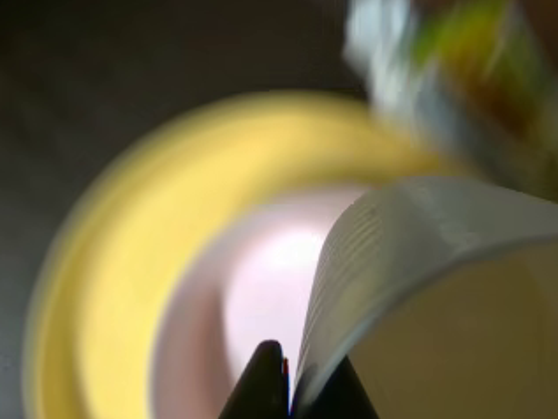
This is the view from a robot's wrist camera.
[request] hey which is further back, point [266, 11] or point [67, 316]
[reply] point [266, 11]
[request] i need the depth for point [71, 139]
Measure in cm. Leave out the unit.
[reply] 21.6
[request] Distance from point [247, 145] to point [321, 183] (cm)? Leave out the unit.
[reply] 3.2
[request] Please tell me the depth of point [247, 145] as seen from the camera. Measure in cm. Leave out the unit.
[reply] 21.2
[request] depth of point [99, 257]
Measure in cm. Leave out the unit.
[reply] 20.2
